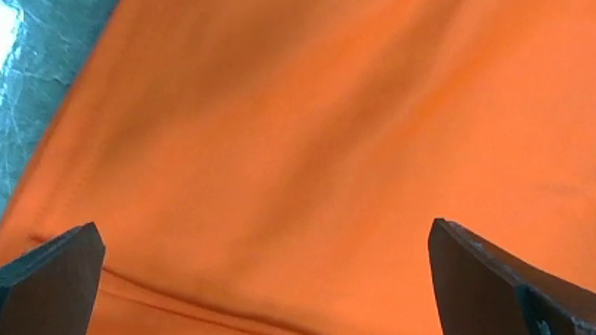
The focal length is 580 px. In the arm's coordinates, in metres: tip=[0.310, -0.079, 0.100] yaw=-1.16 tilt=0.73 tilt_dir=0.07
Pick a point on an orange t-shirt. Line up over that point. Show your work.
Orange t-shirt: at (365, 42)
Where the gripper would land: (203, 172)
Error right in the image ≈ 0.067 m
Error up in the image ≈ 0.051 m
Image right, in the arm's axes = (cos(yaw), sin(yaw)) = (cos(-1.16), sin(-1.16)) = (0.399, -0.917)
Image up, in the arm's axes = (-sin(yaw), cos(yaw)) = (0.917, 0.399)
Move = error right × image right + error up × image up = 0.067 × (0.399, -0.917) + 0.051 × (0.917, 0.399) = (0.073, -0.041) m
Goal = tip + move = (0.310, -0.079) + (0.073, -0.041) = (0.383, -0.120) m
Distance to move = √(0.073² + (-0.041)²) = 0.084 m
Lined up before moving (within 0.02 m)? 0.084 ≥ 0.02, so no
